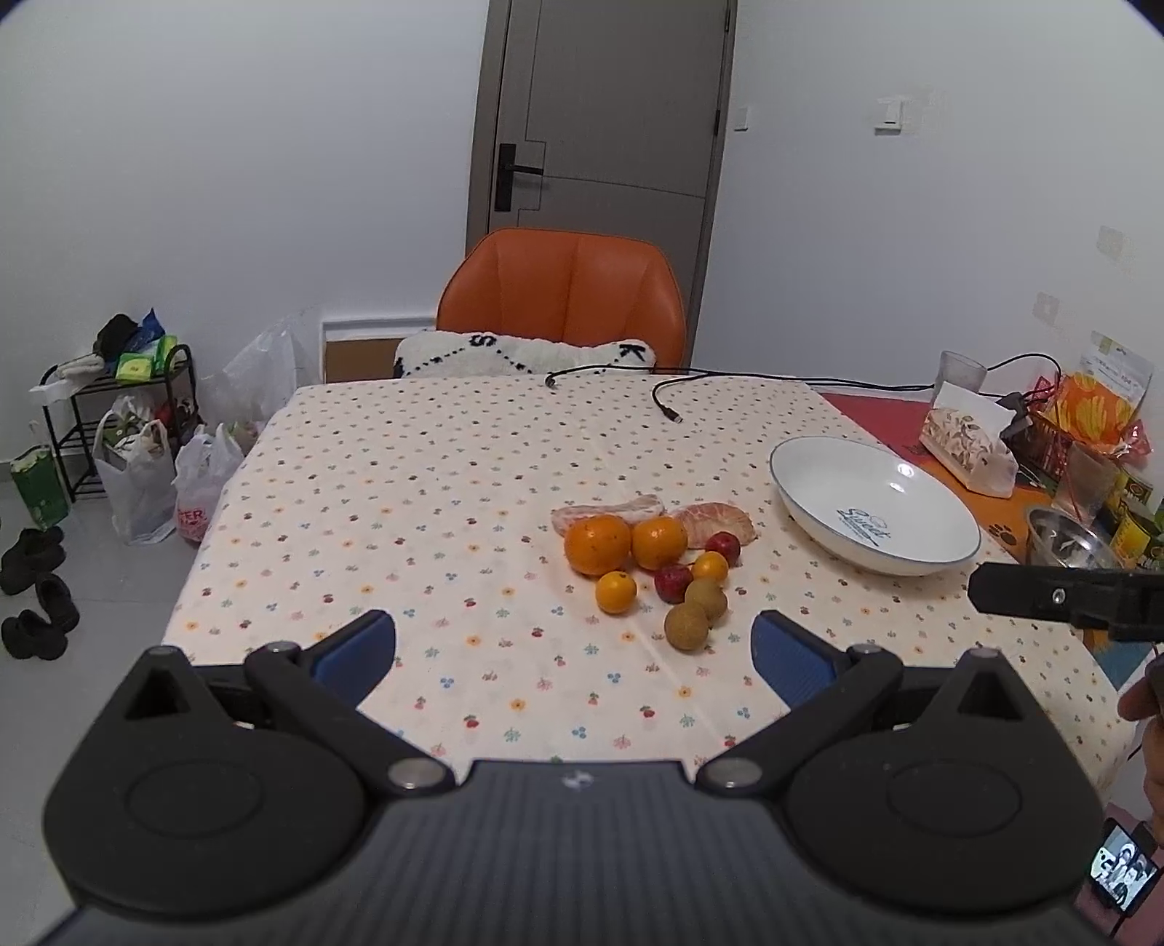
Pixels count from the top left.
1. Which is the more distant of the white plate at (866, 503) and the small round bright-orange citrus fruit at (656, 540)?
The white plate is further away.
2. What distance separates the spotted bench cloth at (409, 501) from the camera (mm)?
I'd estimate 406 millimetres.
3. How wide do my fingers need to spread to hold the small round bright-orange citrus fruit at (656, 540) (mm)?
37 millimetres, roughly.
4. Work out how far the white plate at (866, 503) is from the small orange at (600, 540). In mm, please.
Looks like 287 millimetres.
